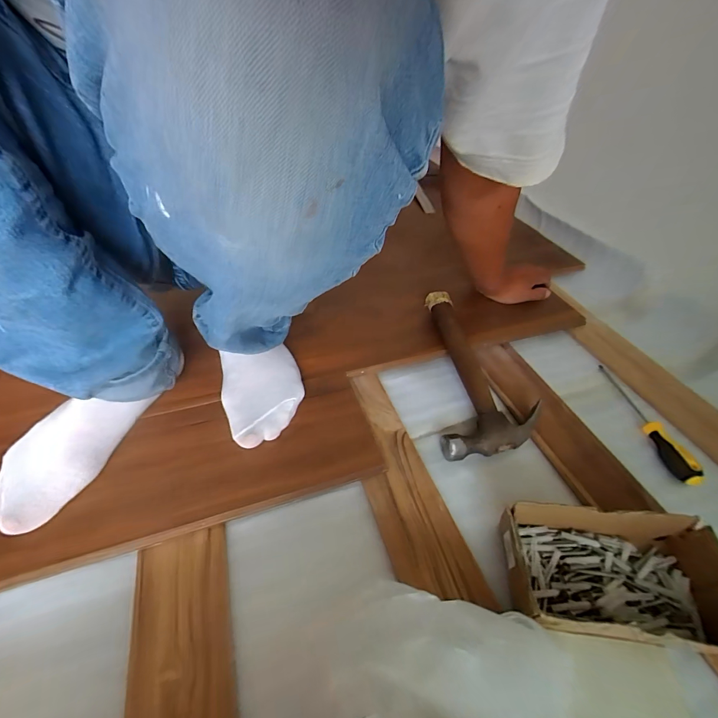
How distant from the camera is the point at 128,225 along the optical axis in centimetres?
33.6

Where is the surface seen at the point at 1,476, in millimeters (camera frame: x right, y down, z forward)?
(-367, 121, 350)

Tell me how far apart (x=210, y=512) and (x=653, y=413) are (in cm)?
56.3

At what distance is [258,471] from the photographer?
39.1 cm

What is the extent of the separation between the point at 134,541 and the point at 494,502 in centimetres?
38.8

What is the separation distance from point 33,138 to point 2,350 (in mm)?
189

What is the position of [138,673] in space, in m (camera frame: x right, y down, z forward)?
(-0.180, 0.257, 0.278)

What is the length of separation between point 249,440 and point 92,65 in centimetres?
34.0

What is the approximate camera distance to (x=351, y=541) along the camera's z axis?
1.186ft

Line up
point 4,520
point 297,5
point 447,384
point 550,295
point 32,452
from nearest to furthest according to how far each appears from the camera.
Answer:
point 297,5 < point 4,520 < point 32,452 < point 447,384 < point 550,295

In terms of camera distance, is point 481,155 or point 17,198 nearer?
point 17,198

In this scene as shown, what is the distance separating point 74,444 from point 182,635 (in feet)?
0.706

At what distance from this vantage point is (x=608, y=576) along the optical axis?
0.325 m

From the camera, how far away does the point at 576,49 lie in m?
0.226

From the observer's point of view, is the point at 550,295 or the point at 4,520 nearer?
the point at 4,520

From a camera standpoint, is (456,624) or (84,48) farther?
(456,624)

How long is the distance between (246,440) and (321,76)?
363mm

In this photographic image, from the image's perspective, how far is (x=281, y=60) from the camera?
0.099 metres

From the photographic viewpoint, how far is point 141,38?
10.1 cm

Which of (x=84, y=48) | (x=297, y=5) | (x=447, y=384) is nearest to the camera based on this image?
(x=297, y=5)

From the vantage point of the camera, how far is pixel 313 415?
447mm

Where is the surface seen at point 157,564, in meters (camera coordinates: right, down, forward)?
(-0.197, 0.201, 0.334)

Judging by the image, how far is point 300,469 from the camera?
401 millimetres
